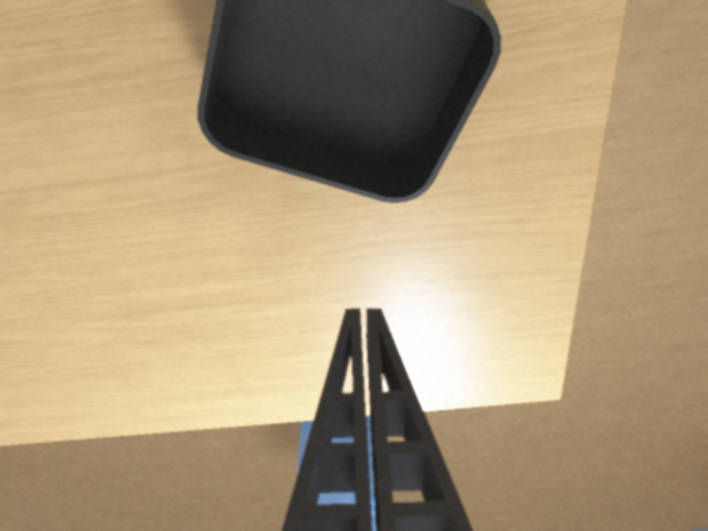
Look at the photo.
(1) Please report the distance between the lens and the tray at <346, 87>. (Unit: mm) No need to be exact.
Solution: 364
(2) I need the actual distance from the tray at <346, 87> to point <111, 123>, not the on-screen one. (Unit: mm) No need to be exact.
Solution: 167
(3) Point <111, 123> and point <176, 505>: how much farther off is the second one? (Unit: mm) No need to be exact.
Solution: 2074
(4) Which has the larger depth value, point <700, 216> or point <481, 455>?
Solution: point <481, 455>
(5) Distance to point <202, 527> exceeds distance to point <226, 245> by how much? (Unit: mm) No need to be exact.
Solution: 2155
